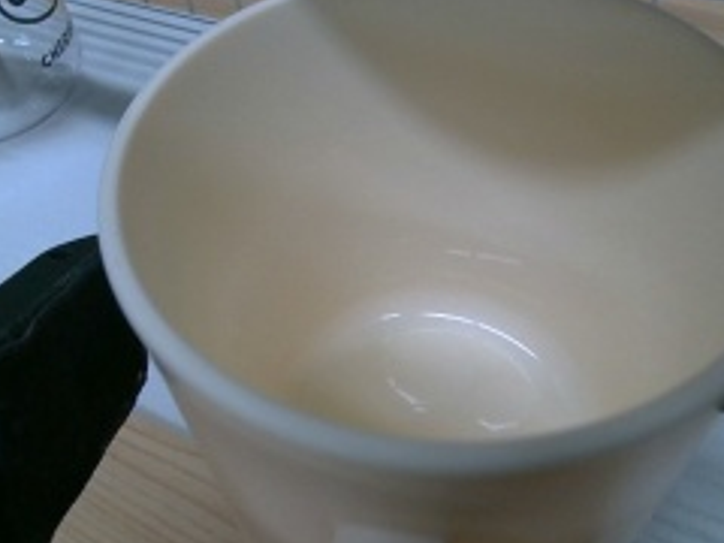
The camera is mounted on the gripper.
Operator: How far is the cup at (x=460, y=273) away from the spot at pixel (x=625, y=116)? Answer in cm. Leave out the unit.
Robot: 5.2
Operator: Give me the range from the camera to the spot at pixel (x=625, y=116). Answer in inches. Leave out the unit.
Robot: 3.7
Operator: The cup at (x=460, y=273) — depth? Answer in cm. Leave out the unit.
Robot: 13.7
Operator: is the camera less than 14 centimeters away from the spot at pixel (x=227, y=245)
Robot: Yes.
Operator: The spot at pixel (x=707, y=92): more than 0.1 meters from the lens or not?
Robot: No.
